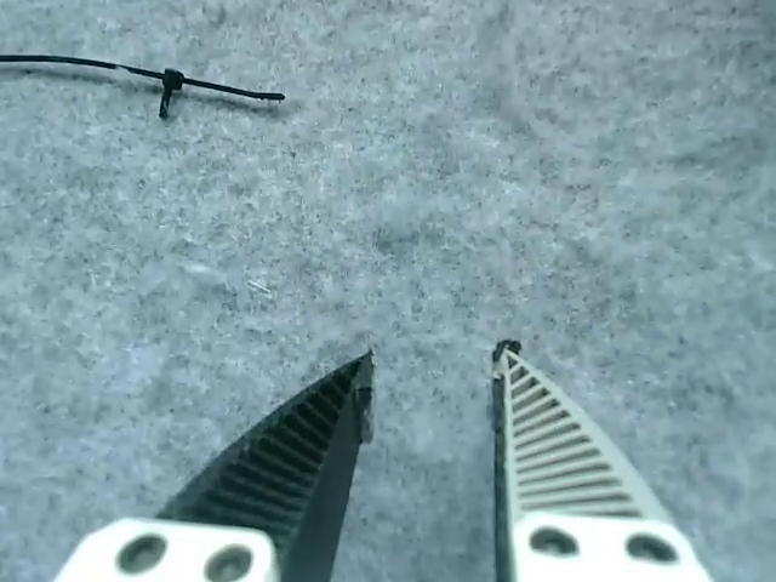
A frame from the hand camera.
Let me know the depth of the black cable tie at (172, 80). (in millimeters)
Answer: 159 mm
